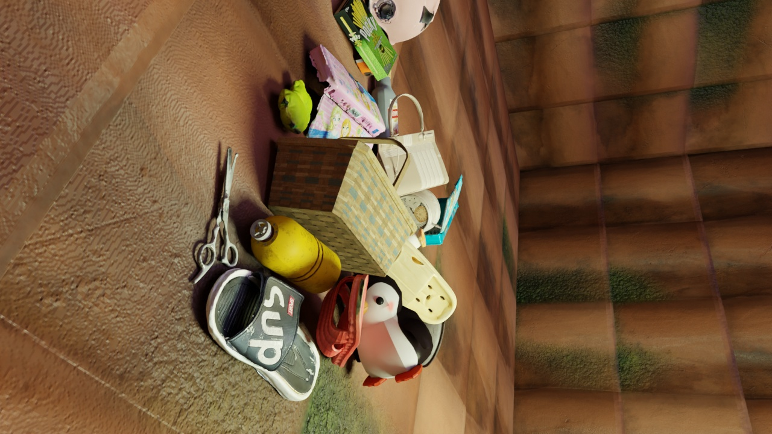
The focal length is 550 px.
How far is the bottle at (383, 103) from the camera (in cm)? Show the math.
Edges: (382, 79), (389, 137)
True size parallel to the image plane ≈ 12.1 cm
Apparent size = √((389 − 382)² + (137 − 79)²) = 58 px
Depth = focal length × true size ÷ apparent size = 550 × 12.1 ÷ 58 = 114.7 cm
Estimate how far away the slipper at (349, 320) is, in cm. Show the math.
Edges: (354, 275), (340, 366)
True size parallel to the image plane ≈ 13.5 cm
Apparent size = √((354 − 340)² + (366 − 275)²) = 92 px
Depth = focal length × true size ÷ apparent size = 550 × 13.5 ÷ 92 = 80.7 cm
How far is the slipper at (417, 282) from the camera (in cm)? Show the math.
Edges: (396, 259), (448, 318)
True size parallel to the image plane ≈ 14.8 cm
Apparent size = √((448 − 396)² + (318 − 259)²) = 79 px
Depth = focal length × true size ÷ apparent size = 550 × 14.8 ÷ 79 = 103.0 cm
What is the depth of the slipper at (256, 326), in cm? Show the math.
Edges: (212, 287), (319, 372)
True size parallel to the image plane ≈ 17.4 cm
Apparent size = √((319 − 212)² + (372 − 287)²) = 137 px
Depth = focal length × true size ÷ apparent size = 550 × 17.4 ÷ 137 = 69.9 cm
